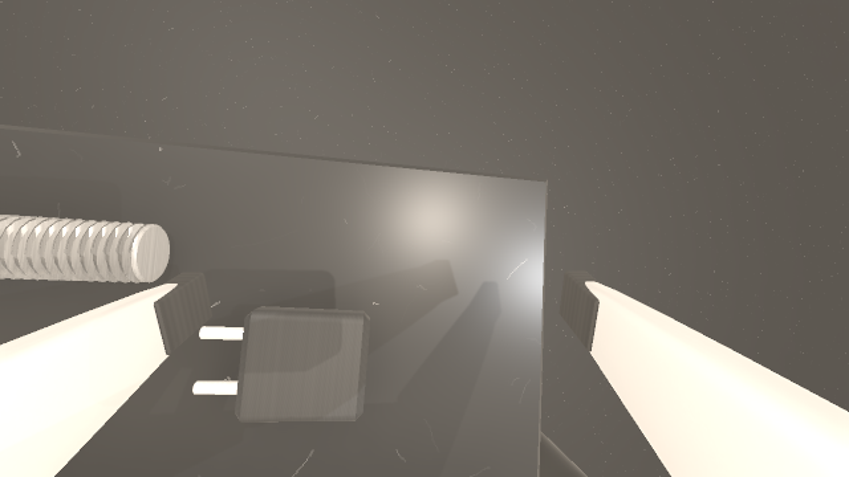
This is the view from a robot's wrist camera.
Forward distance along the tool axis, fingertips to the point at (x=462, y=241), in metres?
0.05 metres
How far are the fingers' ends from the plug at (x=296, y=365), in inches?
2 inches
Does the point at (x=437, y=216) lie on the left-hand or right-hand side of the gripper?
right
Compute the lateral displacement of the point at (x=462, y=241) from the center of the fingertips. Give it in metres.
right by 0.03 metres
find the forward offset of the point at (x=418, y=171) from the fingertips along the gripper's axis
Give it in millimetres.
53 millimetres
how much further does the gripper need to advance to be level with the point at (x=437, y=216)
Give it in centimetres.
5 centimetres
